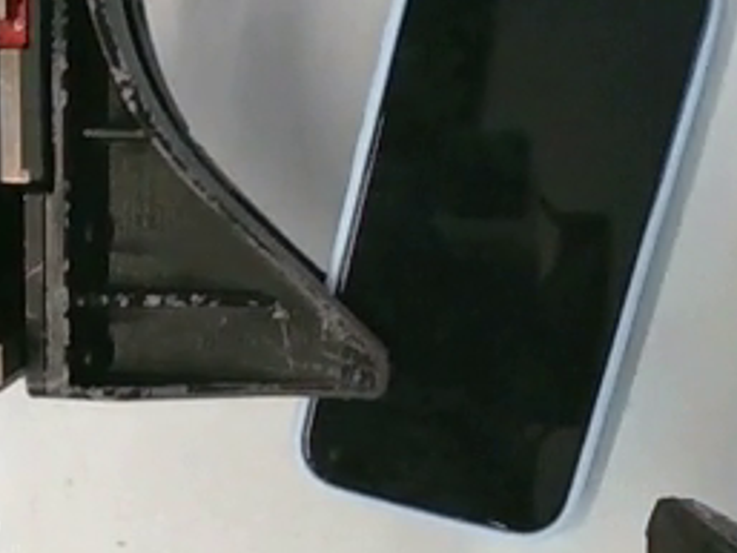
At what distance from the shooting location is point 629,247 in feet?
0.905

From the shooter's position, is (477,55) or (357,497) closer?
(477,55)

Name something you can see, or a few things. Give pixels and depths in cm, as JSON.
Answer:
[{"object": "phone", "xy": [523, 216], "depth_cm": 29.2}]

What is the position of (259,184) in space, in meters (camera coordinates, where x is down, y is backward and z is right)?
(-0.028, -0.360, -0.035)

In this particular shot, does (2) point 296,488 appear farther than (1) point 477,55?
Yes

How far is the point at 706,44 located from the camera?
275mm

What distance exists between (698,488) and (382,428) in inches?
3.42

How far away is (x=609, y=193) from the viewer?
28.0 cm

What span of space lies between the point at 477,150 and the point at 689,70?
2.25 inches

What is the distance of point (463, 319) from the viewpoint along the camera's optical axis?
299 mm

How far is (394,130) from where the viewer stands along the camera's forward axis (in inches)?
12.46

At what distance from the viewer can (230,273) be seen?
271 millimetres

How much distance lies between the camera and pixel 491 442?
29.0cm

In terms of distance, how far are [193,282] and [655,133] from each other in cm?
11.6

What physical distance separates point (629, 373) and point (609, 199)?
4.4cm

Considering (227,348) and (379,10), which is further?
(379,10)

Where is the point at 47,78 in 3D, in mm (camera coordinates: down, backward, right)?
(-43, -248, -70)

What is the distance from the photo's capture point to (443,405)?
0.984ft
